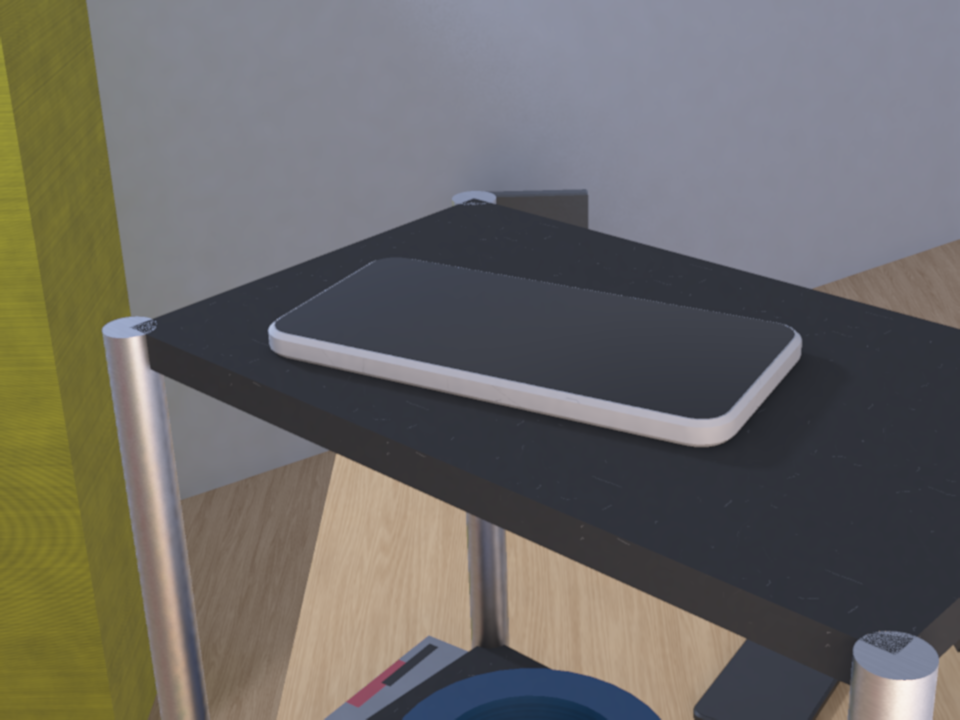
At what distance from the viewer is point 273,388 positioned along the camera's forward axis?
445 millimetres

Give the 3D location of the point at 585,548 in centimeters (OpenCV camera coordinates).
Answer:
(2.6, 4.7, 37.3)

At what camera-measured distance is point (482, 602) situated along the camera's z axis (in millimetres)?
669

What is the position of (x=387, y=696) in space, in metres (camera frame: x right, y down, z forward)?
(-0.060, 0.219, 0.977)

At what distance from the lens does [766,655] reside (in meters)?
1.02

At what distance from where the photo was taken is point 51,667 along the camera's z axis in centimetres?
223.1

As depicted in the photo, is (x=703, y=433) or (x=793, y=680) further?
(x=793, y=680)

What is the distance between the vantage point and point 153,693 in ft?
8.21

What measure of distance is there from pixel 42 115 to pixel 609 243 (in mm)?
1598

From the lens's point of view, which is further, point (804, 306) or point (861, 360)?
point (804, 306)

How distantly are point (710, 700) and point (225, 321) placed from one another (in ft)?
1.94

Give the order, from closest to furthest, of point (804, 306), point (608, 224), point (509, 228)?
point (804, 306)
point (509, 228)
point (608, 224)

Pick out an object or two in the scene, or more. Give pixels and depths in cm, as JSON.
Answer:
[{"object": "phone", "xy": [545, 348], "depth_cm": 44.5}]

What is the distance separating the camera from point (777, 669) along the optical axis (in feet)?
3.31

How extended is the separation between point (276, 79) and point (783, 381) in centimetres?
259.4

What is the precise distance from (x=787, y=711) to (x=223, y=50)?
215.3cm

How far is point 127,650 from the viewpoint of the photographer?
234.8 centimetres

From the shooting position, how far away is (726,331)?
0.45 m
